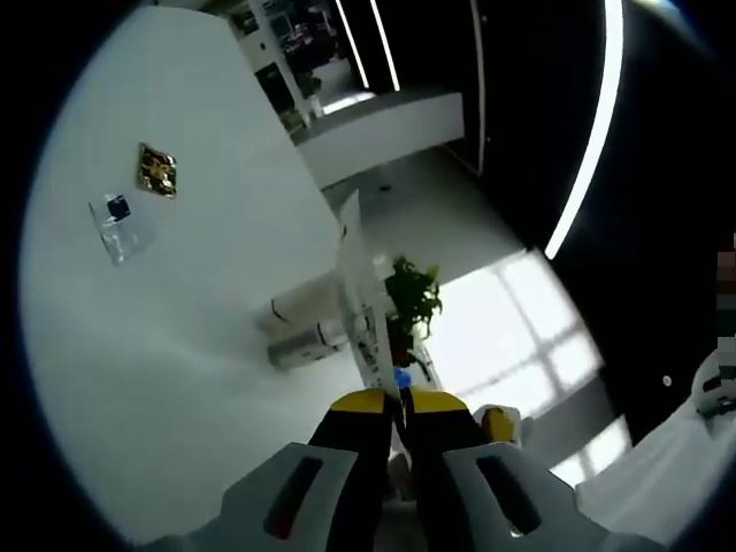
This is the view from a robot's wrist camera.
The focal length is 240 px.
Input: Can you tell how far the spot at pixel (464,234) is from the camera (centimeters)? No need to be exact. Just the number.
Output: 280
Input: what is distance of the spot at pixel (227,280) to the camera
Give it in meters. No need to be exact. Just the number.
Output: 0.24
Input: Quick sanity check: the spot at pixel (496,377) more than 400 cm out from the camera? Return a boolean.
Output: false
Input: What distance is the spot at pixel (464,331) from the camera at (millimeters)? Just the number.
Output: 2358
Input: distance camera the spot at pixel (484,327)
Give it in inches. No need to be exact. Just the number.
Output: 92
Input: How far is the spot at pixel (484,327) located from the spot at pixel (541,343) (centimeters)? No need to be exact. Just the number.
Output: 66
